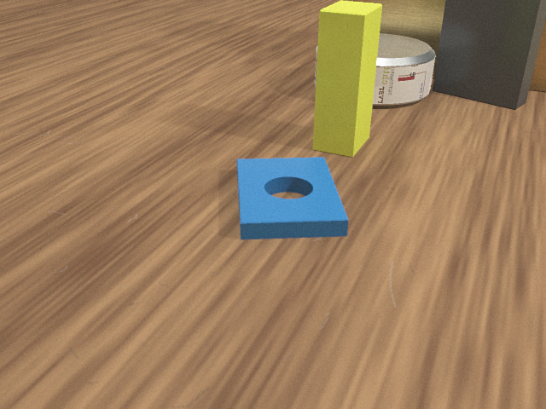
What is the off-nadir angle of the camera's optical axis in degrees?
61

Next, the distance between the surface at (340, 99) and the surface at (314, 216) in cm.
9.0

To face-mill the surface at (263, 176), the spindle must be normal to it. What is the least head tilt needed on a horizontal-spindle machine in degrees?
90

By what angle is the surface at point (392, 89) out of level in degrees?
90

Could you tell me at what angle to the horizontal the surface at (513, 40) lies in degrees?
90

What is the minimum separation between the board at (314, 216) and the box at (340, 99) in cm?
2.3

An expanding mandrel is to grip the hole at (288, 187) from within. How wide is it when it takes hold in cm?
2.3

